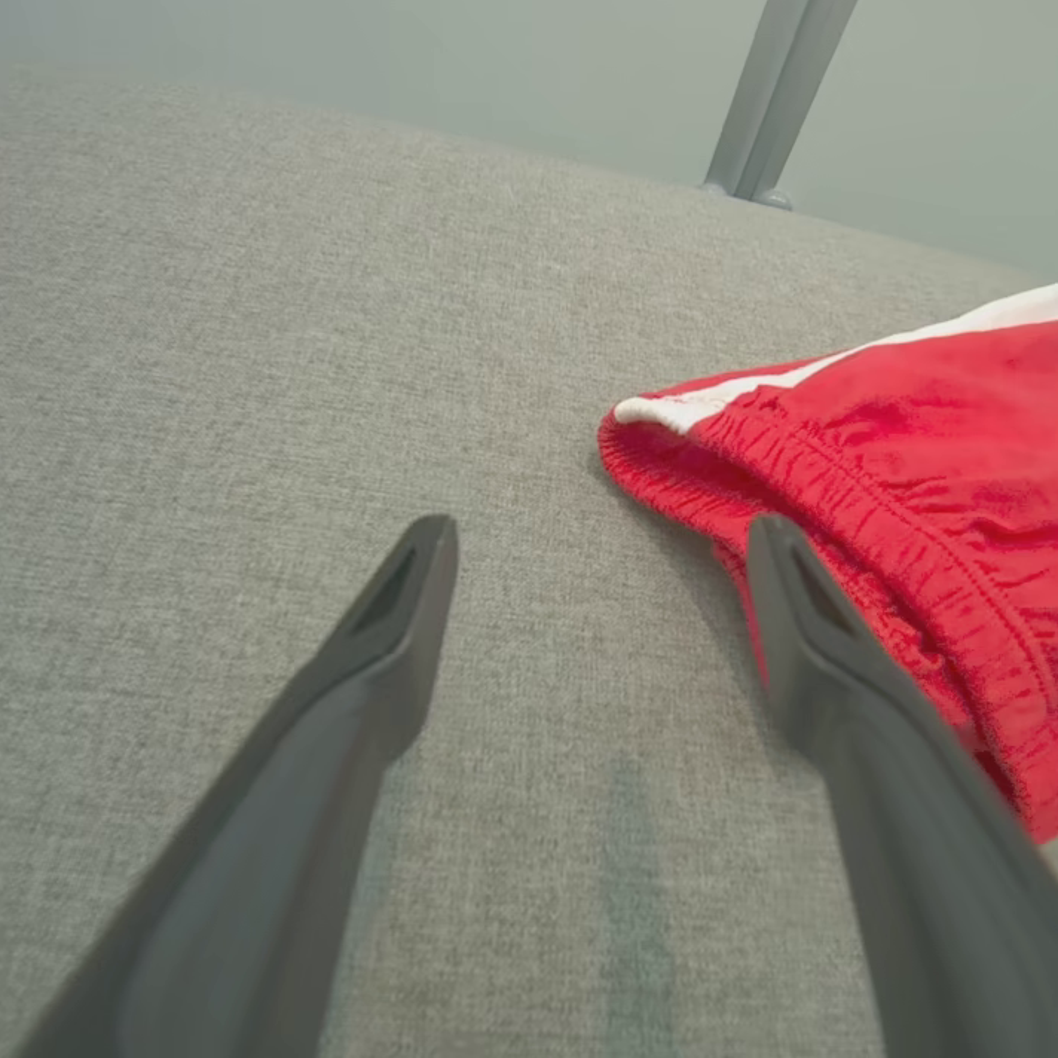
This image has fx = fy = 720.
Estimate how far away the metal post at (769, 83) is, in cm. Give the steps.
Real size ≈ 6.8 cm
Opposite edges: (740, 73), (814, 98)
Size in pixels = √((814 − 740)² + (98 − 73)²) = 78 px
Distance from the camera = focal length × real size ÷ size in pixels = 720 × 6.8 ÷ 78 = 62.8 cm
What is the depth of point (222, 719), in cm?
14.0
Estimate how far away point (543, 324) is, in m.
0.236
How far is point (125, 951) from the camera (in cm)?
5.2
